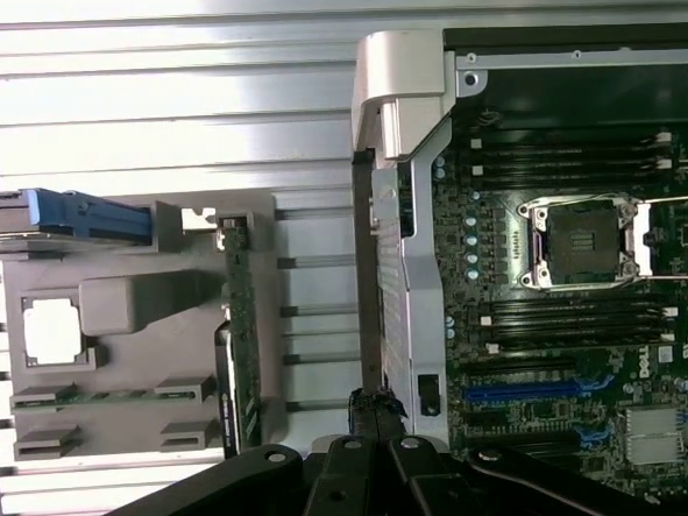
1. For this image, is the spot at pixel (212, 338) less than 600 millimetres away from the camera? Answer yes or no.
yes
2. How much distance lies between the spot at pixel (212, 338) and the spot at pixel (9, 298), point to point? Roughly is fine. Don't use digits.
one hundred sixty-four millimetres
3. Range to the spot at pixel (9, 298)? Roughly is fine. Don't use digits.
three hundred sixty-seven millimetres
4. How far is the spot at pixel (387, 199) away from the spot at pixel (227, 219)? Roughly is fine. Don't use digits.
one hundred forty-three millimetres
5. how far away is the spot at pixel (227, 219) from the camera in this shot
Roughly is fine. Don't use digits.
three hundred twenty-six millimetres
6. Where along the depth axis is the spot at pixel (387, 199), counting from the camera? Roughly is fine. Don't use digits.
two hundred twenty-seven millimetres
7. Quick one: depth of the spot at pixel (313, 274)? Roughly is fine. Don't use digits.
three hundred seventy-eight millimetres
